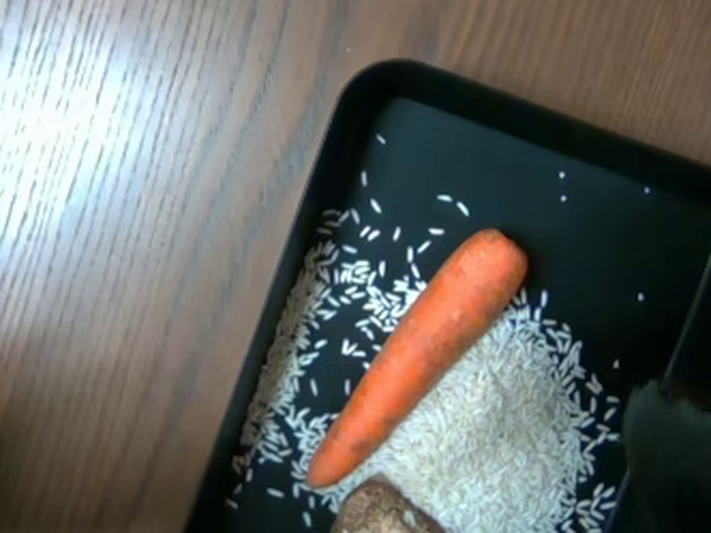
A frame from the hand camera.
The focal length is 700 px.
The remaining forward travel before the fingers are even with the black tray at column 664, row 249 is 184 mm.
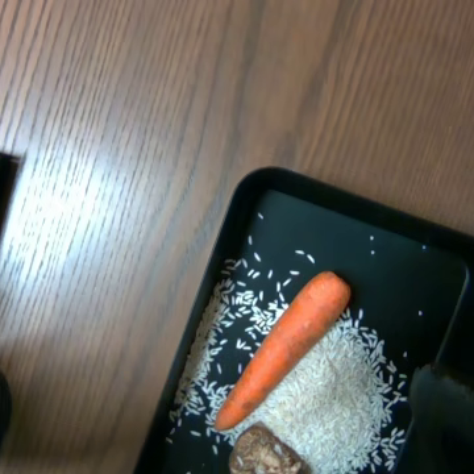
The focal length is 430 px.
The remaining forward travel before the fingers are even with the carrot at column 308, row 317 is 156 mm.
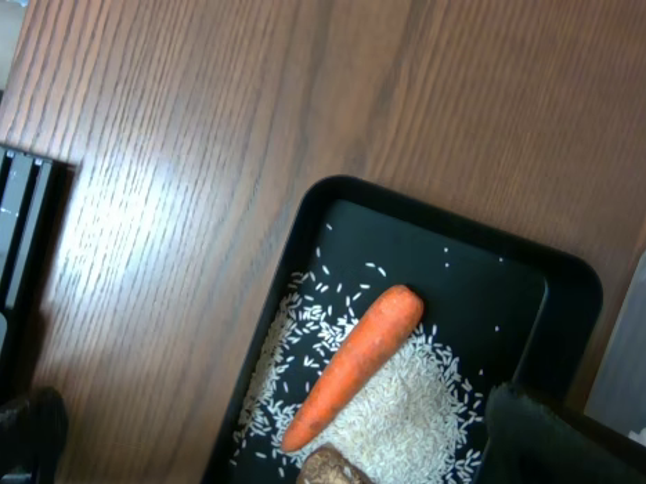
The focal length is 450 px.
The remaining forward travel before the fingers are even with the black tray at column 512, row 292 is 185 mm.
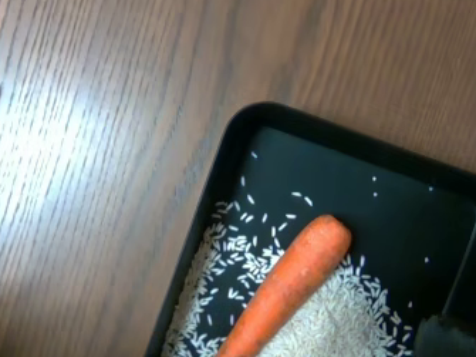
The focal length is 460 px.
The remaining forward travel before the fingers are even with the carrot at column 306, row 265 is 156 mm.
